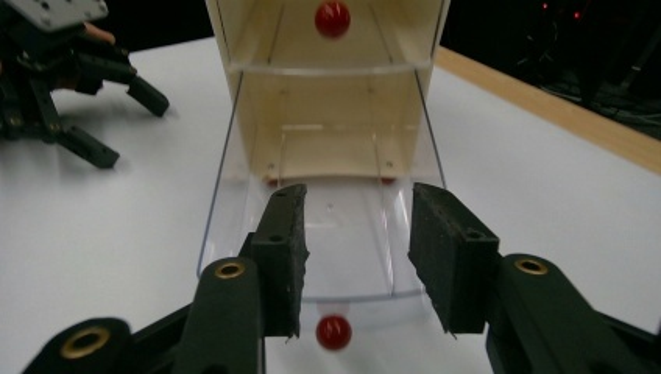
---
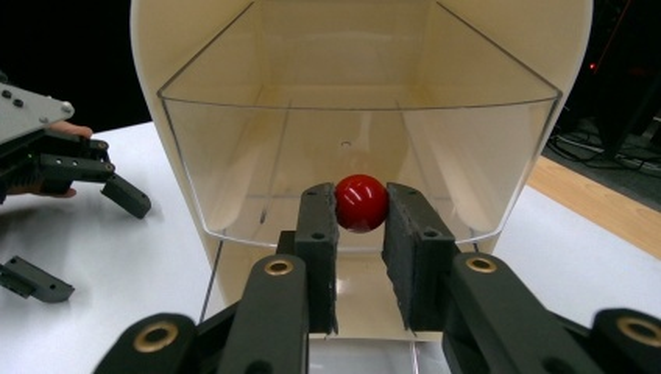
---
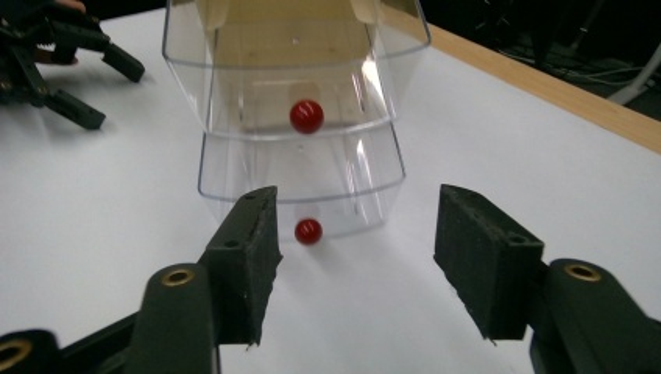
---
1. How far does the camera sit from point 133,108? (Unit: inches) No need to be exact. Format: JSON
{"value_in": 14}
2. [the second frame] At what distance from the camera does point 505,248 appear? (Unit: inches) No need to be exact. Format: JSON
{"value_in": 11}
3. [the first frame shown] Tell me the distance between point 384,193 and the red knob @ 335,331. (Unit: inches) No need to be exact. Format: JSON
{"value_in": 5}
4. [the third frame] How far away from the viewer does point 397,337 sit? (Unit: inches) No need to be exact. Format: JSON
{"value_in": 8}
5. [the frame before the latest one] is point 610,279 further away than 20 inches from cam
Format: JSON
{"value": false}
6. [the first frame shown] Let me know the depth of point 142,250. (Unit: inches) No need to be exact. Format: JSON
{"value_in": 9}
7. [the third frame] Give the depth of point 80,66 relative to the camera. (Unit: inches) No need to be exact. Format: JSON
{"value_in": 16}
